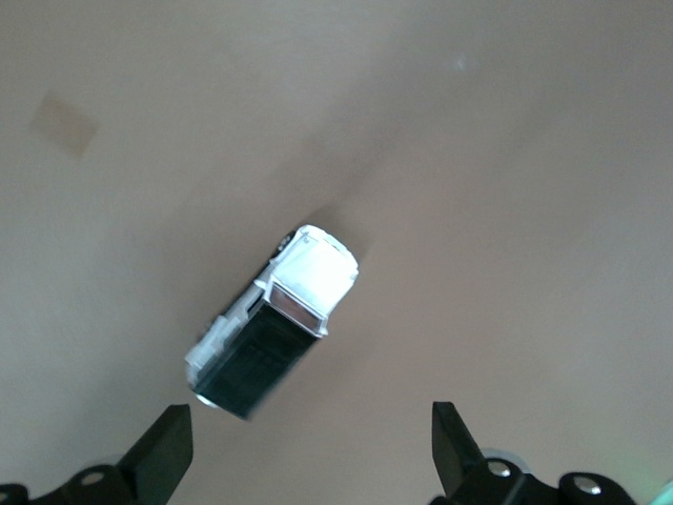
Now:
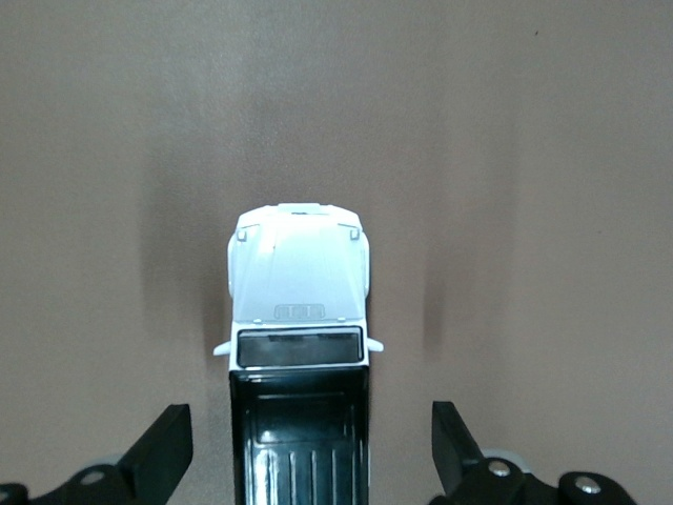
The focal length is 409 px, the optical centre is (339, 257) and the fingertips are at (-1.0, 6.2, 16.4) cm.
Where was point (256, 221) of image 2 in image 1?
[316, 238]
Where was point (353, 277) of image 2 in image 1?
[338, 294]
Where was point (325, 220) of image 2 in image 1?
[344, 260]
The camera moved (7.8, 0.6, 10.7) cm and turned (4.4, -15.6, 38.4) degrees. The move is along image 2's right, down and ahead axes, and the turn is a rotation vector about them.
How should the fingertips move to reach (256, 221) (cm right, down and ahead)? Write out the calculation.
Match in image 1: (316, 238)
Lens distortion: small
Without the rotation = (316, 238) rotated by (-4.4, 15.6, -38.4) degrees = (424, 249)
Disparity in x = 424 - 256 = 168 px
Pixels from centre = 424 - 339 = 85 px
Depth = (focal length * move right - pixels from centre * move ahead) / disparity = (409 * 7.8 - 85 * 10.7) / 168 = (3190.2 - 909.5) / 168 = 2280.7 / 168 = 13.6 cm
Right of the camera = (x - centre x) * depth / focal length = (256 - 339) * 13.6 / 409 = -2.8 cm
Down from the camera = (y - centre y) * depth / focal length = (221 - 257) * 13.6 / 409 = -1.2 cm
Offset = (right, down, depth) - fingertips = (-2.8, -1.2, 13.6) - (-1.0, 6.2, 16.4) = (-1.8, -7.4, -2.8) cm
Between the fingers? no
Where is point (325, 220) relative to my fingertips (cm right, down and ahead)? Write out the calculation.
Match in image 1: (344, 260)
Lens distortion: small
Without the rotation = (344, 260) rotated by (-4.4, 15.6, -38.4) degrees = (462, 249)
Disparity in x = 462 - 325 = 137 px
Pixels from centre = 462 - 339 = 123 px
Depth = (focal length * move right - pixels from centre * move ahead) / disparity = (409 * 7.8 - 123 * 10.7) / 137 = (3190.2 - 1316.1) / 137 = 1874.1 / 137 = 13.7 cm
Right of the camera = (x - centre x) * depth / focal length = (325 - 339) * 13.7 / 409 = -0.5 cm
Down from the camera = (y - centre y) * depth / focal length = (220 - 257) * 13.7 / 409 = -1.2 cm
Offset = (right, down, depth) - fingertips = (-0.5, -1.2, 13.7) - (-1.0, 6.2, 16.4) = (0.5, -7.4, -2.7) cm
Between the fingers? no
